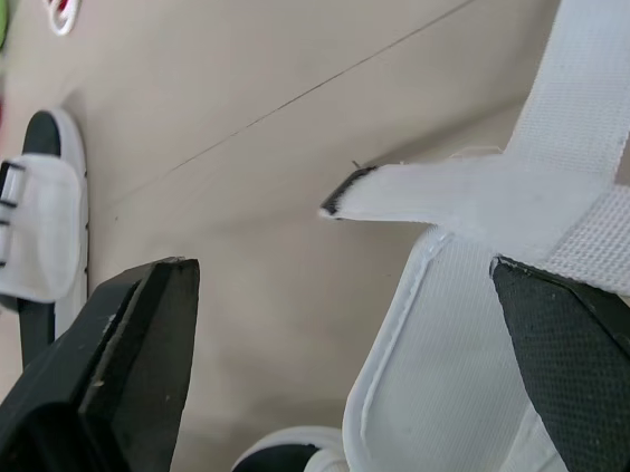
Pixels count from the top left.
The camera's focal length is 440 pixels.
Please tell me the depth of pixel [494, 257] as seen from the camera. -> 9.2 cm
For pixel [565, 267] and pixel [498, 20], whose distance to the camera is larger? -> pixel [498, 20]
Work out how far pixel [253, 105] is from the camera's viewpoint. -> 21.7 cm
